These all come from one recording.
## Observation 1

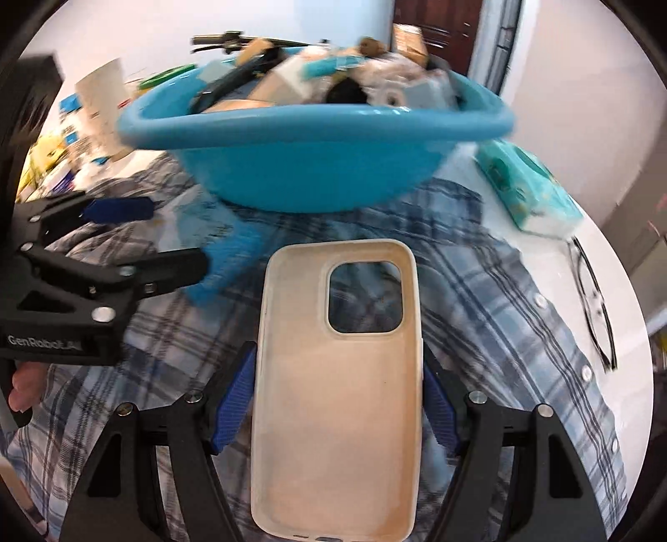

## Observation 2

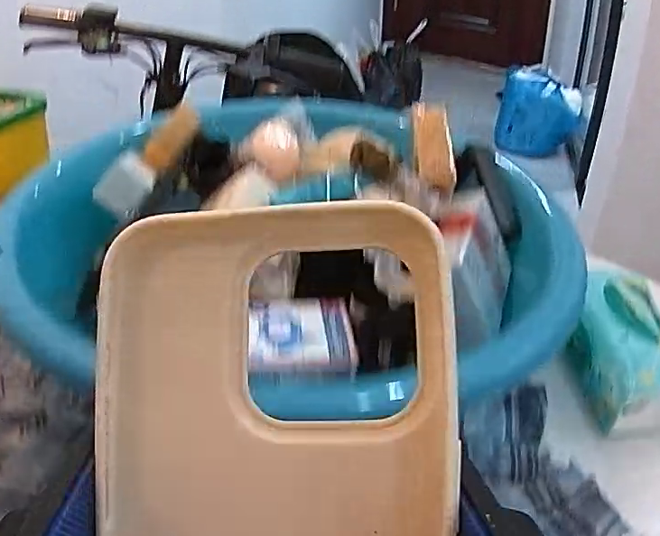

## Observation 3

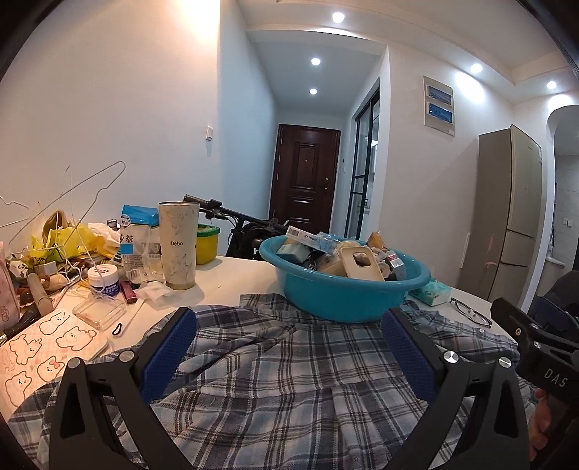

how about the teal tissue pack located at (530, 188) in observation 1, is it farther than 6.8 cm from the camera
yes
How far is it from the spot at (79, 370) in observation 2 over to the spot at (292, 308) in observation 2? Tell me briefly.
About 13.8 cm, straight-line.
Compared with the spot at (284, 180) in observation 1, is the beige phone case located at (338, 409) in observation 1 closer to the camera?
yes
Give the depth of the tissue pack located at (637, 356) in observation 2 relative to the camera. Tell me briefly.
Roughly 29.7 cm.
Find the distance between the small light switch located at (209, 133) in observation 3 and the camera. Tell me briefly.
125.1 cm, roughly.
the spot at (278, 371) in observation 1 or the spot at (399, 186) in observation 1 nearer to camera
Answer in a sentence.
The spot at (278, 371) in observation 1 is nearer the lens.
